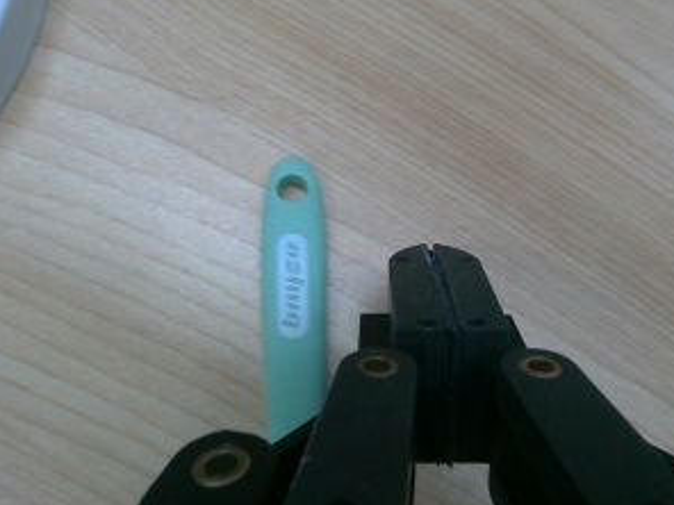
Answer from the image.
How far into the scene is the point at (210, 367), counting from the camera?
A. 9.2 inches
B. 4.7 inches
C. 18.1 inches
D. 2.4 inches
B
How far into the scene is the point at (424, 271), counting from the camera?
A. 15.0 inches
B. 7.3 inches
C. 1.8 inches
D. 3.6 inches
D
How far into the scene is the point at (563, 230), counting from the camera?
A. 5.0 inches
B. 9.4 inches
A
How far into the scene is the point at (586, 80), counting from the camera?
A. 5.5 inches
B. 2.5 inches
A
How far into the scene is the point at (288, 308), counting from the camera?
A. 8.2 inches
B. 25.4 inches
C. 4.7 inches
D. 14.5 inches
C
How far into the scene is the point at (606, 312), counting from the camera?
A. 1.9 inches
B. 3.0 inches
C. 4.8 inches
C
